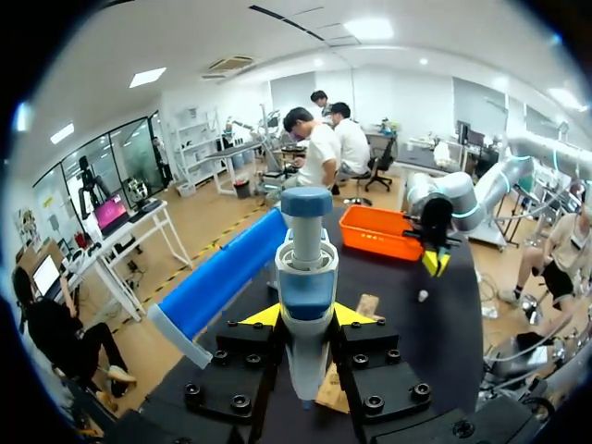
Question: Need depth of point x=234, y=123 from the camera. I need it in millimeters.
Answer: Estimated at 2329 mm.

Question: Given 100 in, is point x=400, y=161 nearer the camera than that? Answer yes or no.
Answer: Yes.

